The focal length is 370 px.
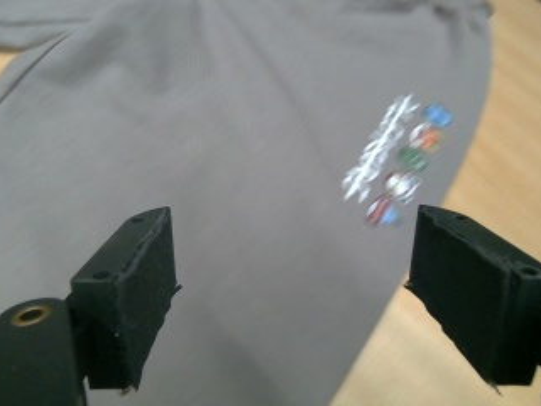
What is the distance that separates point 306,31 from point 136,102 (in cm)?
14.0

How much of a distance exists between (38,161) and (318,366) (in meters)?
0.161

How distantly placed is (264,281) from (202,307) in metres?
0.031

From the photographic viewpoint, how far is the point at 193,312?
15.7cm

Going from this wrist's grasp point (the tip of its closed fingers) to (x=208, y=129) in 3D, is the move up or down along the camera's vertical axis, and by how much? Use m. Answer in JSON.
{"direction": "up", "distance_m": 0.047}

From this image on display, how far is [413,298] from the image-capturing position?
18.7 centimetres

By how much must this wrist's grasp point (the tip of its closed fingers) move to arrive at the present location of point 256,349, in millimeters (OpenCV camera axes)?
(-12, 56, 44)

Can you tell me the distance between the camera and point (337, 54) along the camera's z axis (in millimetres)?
264

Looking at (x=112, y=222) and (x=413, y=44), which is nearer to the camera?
(x=112, y=222)

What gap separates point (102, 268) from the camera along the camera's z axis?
0.067m

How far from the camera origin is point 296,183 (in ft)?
0.654

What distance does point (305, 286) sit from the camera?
17.4 centimetres

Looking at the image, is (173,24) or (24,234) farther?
(173,24)

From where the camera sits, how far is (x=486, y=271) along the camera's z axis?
71 millimetres

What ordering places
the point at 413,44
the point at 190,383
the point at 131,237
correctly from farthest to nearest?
the point at 413,44
the point at 190,383
the point at 131,237

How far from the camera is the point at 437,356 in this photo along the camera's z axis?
176mm

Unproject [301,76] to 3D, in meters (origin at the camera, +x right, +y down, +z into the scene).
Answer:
(0.020, -0.083, 0.243)

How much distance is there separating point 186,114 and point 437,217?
156mm

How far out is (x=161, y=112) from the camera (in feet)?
0.663

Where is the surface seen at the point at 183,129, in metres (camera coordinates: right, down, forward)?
(-0.048, -0.040, 0.199)

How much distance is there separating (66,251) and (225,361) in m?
0.083

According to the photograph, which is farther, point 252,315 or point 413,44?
point 413,44

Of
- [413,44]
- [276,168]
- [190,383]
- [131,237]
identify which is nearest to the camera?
[131,237]

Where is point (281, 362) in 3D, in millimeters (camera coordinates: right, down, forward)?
(5, 68, 156)

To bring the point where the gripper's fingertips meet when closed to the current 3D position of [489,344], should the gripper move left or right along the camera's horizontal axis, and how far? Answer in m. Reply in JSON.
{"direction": "right", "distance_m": 0.035}

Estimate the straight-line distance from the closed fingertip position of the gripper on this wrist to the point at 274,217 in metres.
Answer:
0.075

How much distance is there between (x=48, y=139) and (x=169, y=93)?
0.225 ft
